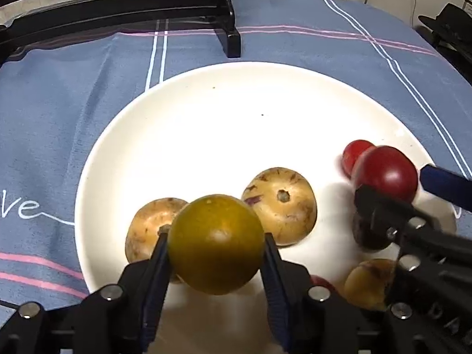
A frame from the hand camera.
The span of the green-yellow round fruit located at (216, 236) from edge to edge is 3.6 cm.
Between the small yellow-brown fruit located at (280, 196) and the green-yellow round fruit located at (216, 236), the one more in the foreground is the green-yellow round fruit.
